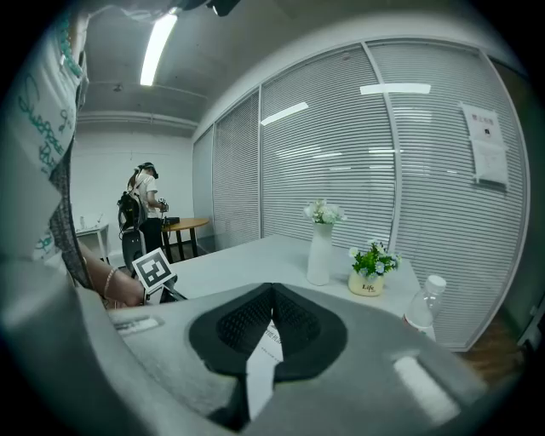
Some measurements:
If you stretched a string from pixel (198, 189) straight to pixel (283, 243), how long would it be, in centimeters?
Approx. 228.5 cm.
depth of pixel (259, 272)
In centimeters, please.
Approx. 55.0 cm.
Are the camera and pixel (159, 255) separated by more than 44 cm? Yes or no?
No.
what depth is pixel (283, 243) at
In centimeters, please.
Approx. 95.9 cm.
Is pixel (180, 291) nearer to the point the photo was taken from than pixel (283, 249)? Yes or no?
Yes.
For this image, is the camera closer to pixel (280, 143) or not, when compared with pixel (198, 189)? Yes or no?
Yes.
